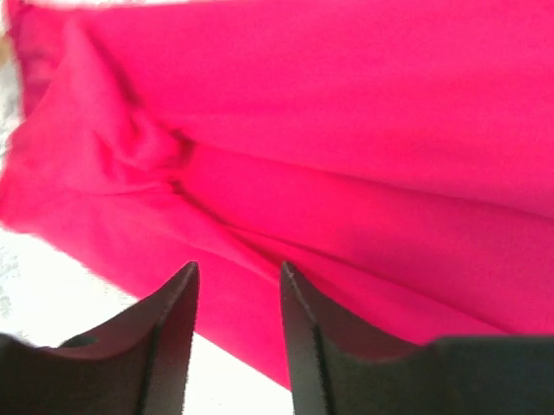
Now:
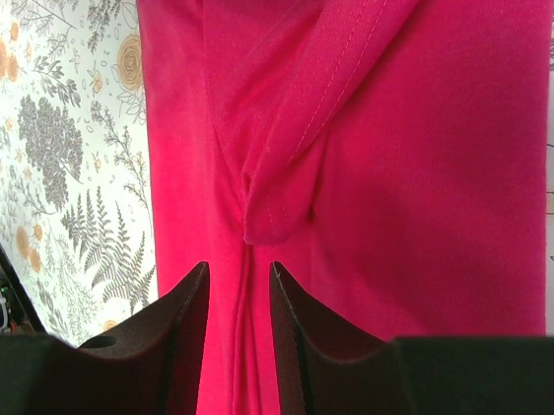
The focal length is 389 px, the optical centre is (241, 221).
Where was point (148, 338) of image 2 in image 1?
on the gripper
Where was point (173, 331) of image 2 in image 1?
on the gripper
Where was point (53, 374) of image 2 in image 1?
on the gripper
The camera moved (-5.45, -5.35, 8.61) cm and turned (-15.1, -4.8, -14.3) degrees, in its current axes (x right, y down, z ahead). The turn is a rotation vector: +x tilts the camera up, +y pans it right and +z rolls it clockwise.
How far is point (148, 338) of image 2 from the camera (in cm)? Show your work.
Same point in image 1: it moves with the camera, so can't triangulate
Depth by eye ≈ 7.7 cm
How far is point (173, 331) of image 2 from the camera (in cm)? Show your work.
Same point in image 1: it moves with the camera, so can't triangulate
Depth by eye ≈ 8.2 cm
